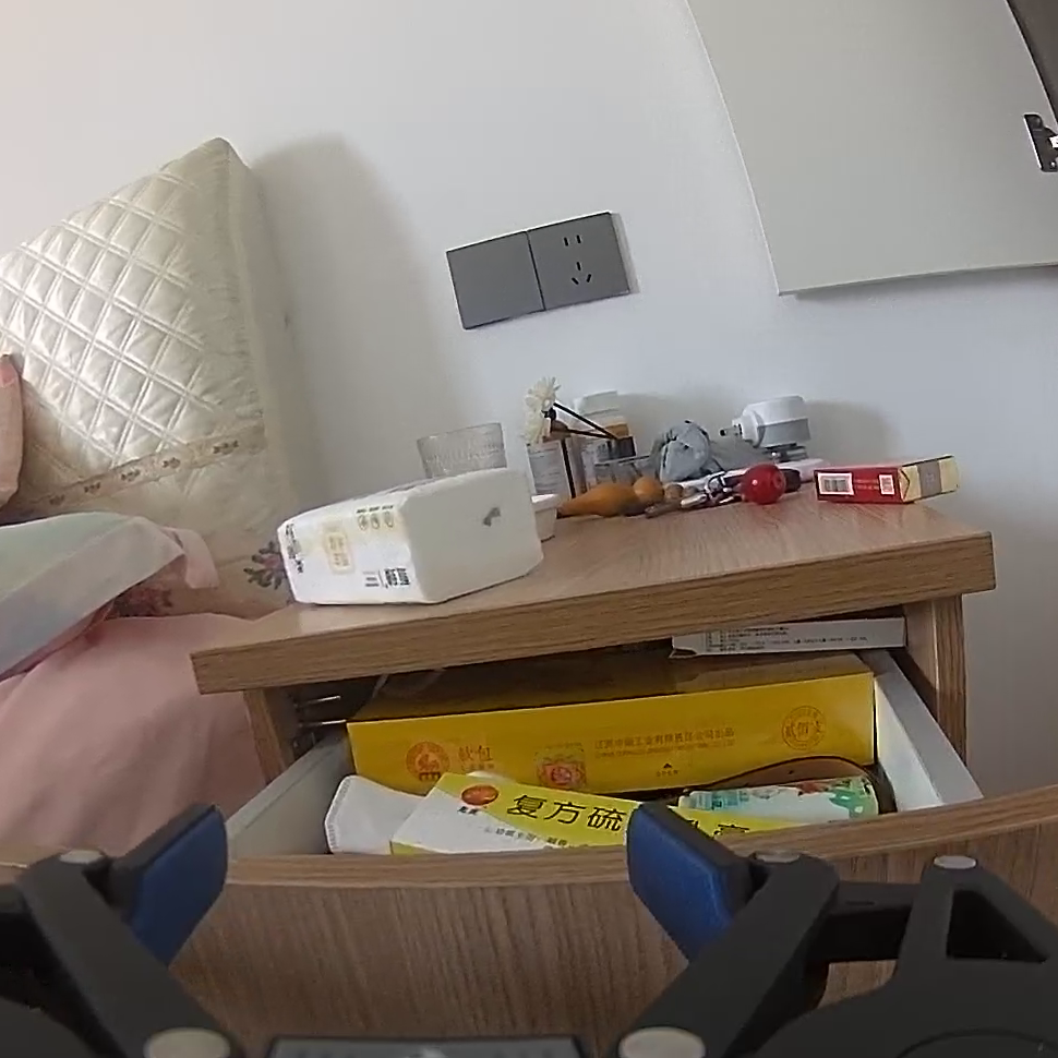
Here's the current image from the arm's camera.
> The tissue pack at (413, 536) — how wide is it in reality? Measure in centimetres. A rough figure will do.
About 6 cm
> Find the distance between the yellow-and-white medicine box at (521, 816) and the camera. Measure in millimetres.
About 319 mm
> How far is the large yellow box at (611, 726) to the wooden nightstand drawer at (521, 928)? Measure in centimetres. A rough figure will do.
About 22 cm
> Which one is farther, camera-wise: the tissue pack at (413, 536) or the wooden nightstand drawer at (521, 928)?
The tissue pack
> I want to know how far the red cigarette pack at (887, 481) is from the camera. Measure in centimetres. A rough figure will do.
About 41 cm
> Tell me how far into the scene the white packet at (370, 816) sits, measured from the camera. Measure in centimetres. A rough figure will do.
About 37 cm
